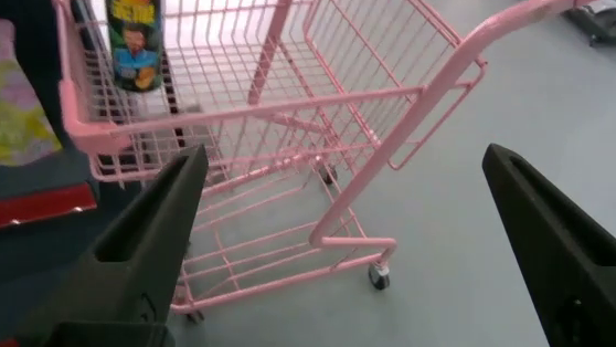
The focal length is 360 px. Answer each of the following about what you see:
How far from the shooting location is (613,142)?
1.630 meters

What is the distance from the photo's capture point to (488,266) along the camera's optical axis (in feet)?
3.743

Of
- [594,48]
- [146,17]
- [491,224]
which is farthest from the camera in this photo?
[594,48]

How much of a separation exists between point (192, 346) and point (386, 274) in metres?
0.525

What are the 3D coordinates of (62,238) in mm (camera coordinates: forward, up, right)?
(871, -152, -577)

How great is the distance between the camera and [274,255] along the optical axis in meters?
1.025

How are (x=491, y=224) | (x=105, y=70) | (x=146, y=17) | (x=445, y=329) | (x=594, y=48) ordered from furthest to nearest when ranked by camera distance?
(x=594, y=48)
(x=491, y=224)
(x=445, y=329)
(x=105, y=70)
(x=146, y=17)

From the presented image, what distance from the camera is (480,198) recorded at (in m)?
1.295

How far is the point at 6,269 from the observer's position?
820 mm

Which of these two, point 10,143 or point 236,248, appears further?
point 236,248

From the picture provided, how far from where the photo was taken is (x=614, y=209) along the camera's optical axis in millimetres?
1387

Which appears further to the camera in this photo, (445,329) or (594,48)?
(594,48)

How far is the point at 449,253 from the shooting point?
3.761 ft

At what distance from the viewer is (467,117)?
1526 millimetres

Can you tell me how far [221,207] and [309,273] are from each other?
342mm

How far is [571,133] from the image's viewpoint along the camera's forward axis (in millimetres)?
1605

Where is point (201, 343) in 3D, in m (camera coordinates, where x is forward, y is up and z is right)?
(0.896, -0.412, -0.259)

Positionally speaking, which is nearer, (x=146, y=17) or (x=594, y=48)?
(x=146, y=17)

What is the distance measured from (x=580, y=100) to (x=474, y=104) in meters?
0.635

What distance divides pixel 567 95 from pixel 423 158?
3.312 feet

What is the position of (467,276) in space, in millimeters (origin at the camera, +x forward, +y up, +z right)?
(1111, -317, 489)

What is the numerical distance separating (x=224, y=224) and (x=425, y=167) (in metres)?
0.739

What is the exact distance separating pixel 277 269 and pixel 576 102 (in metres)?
1.692
